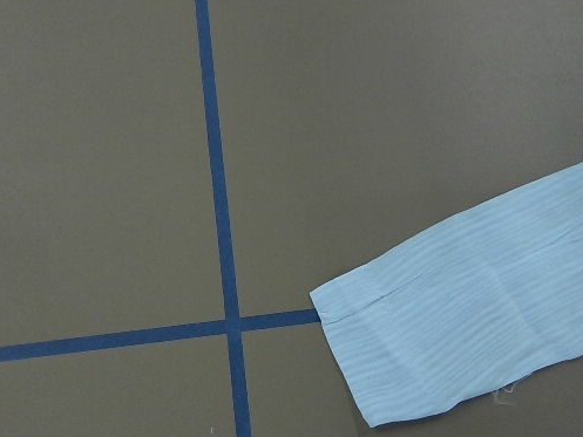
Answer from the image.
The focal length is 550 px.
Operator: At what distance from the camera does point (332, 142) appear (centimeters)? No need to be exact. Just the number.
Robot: 42
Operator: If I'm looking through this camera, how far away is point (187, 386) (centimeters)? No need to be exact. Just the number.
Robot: 37
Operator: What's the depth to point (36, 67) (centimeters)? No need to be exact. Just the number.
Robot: 43
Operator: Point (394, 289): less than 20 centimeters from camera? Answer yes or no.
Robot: No
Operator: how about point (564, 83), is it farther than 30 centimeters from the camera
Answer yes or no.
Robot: Yes
